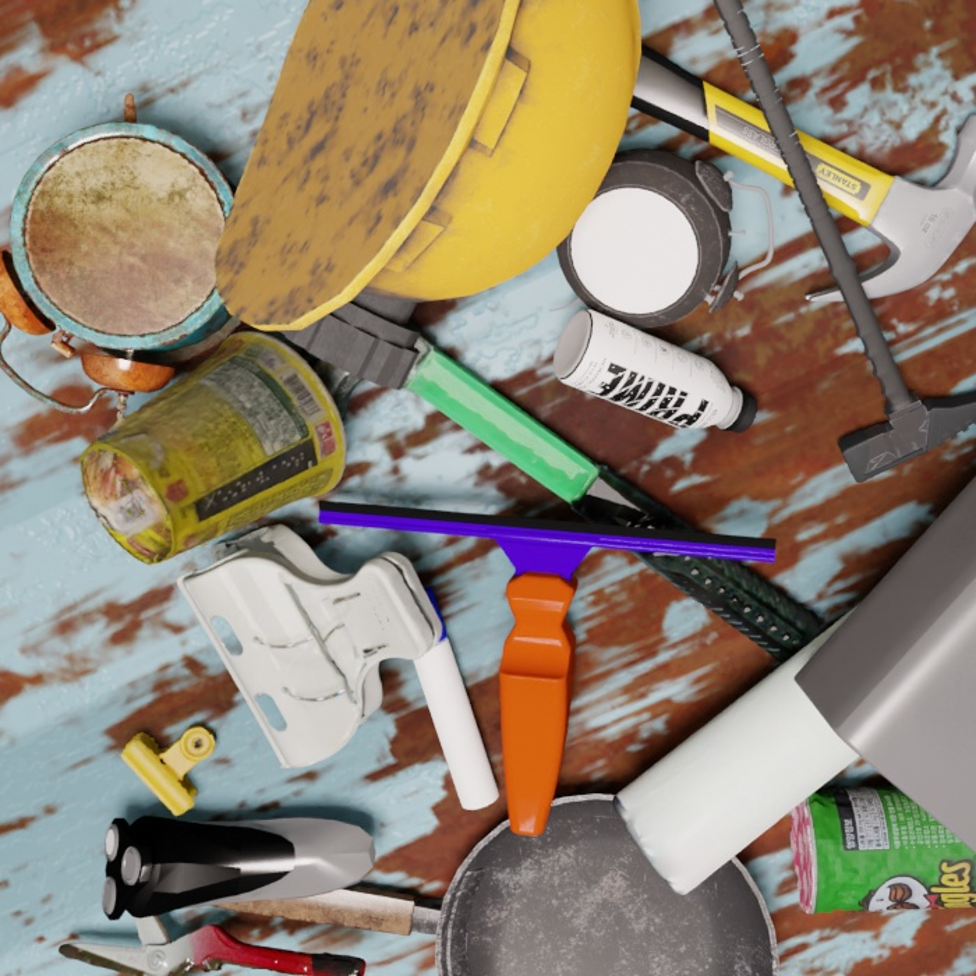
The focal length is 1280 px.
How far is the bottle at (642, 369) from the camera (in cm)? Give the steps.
Edge pixels: (559, 336), (754, 419)
Physical span ≈ 11.5 cm
Apparent span = sqrt((754 - 559)^2 + (419 - 336)^2) = 212 px
Distance = focal length * physical span / apparent span = 1280 * 11.5 / 212 = 69.4 cm
